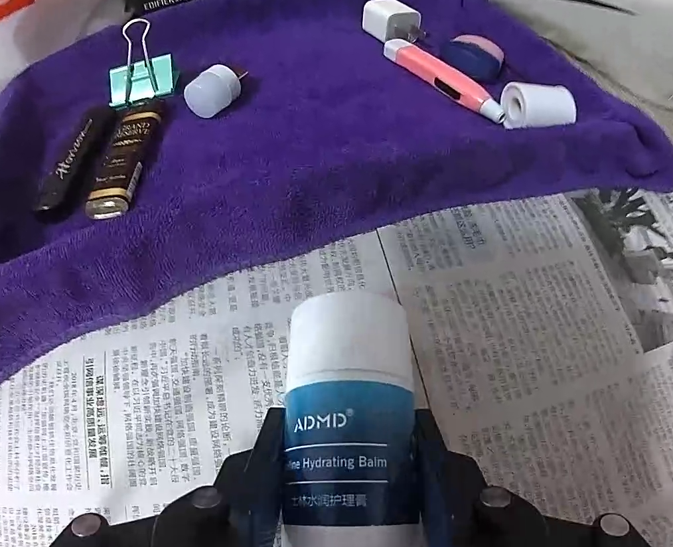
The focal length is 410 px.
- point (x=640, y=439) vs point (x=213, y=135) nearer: point (x=640, y=439)
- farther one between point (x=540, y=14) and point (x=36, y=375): point (x=540, y=14)
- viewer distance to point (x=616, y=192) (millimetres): 179
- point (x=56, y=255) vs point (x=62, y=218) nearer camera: point (x=56, y=255)
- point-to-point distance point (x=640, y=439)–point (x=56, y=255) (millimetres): 220
